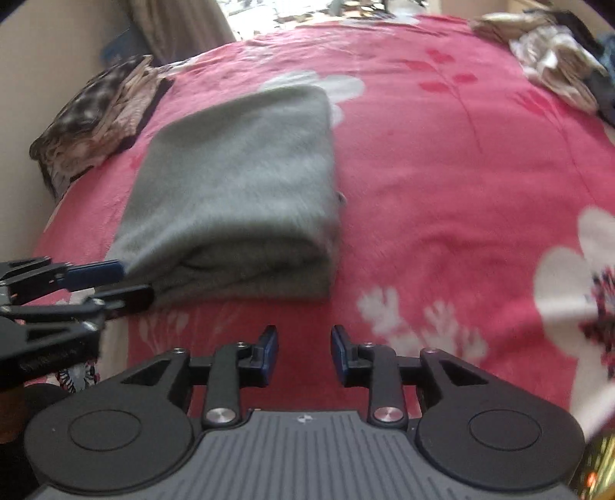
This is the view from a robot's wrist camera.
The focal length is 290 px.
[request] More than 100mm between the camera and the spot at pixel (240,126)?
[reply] yes
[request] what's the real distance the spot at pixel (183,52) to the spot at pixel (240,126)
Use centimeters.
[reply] about 167.9cm
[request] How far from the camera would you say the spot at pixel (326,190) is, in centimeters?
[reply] about 18.0cm
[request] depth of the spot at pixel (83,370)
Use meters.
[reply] about 0.227m
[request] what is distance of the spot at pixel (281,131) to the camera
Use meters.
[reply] about 0.227m
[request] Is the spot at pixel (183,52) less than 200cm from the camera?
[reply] yes
